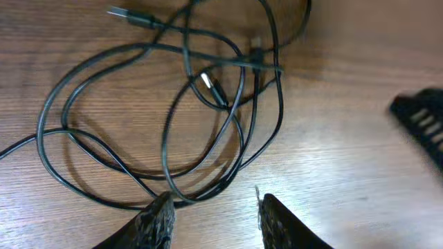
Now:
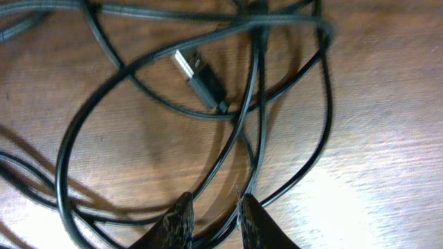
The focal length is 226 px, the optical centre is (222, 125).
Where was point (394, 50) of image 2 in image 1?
[309, 98]
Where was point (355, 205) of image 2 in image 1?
[286, 185]
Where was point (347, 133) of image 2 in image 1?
[284, 141]
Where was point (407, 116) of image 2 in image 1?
[314, 134]
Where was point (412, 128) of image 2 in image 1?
[317, 141]
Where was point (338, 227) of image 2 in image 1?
hidden
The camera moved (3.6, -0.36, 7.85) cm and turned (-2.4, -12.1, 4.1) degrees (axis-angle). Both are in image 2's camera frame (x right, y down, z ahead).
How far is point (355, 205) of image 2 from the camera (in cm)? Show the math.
Same point in image 1: (286, 185)
Lens distortion: small
Corrected for the turn = (286, 185) rotated by (2.4, 12.1, -4.1) degrees = (345, 173)
Shift in y = 173 - 205 = -32 px
Pixels from centre = 173 - 125 = 48 px
Depth = (focal length * move down - pixels from centre * move ahead) / shift = (226 * (-0.36) - 48 * 7.85) / (-32) = (-81.36 - 376.8) / (-32) = -458.16 / (-32) = 14.3 cm
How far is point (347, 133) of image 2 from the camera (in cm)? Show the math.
Same point in image 1: (284, 141)
Lens distortion: small
Corrected for the turn = (284, 141) rotated by (2.4, 12.1, -4.1) degrees = (340, 126)
Shift in x = 340 - 347 = -7 px, too small to triangulate
Depth ~ 12.3 cm
